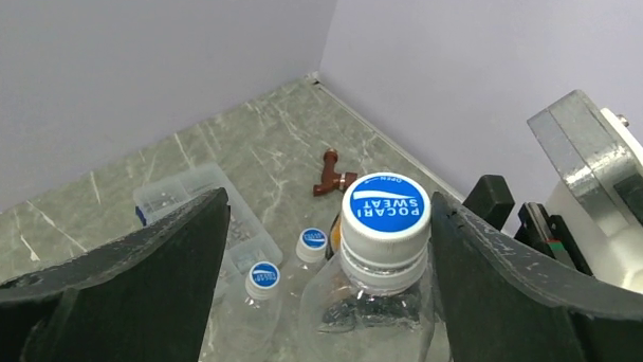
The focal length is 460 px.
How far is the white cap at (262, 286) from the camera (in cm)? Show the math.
True span ≈ 3.6 cm
Edges: (262, 261), (262, 300)
Apparent span = 300 - 261 = 39 px
Distance from the camera = focal length · true span / apparent span = 460 · 3.6 / 39 = 42.5 cm
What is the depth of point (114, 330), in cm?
7.7
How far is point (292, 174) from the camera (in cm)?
81.4
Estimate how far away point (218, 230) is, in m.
0.136
